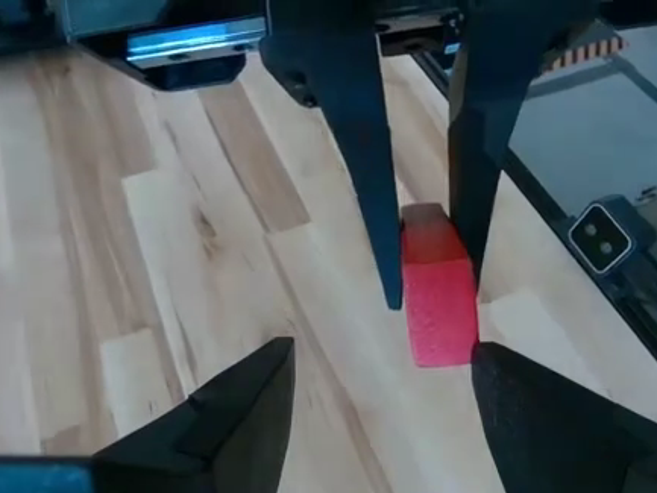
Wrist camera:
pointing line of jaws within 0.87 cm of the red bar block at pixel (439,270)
Nope
